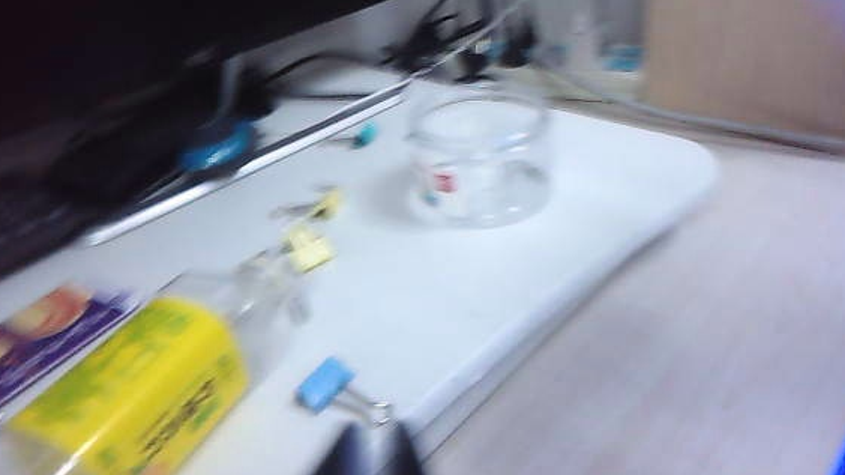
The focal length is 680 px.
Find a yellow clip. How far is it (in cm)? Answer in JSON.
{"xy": [308, 248], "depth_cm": 45.1}
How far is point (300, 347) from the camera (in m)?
0.376
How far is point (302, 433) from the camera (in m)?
0.324
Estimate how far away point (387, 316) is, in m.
0.390
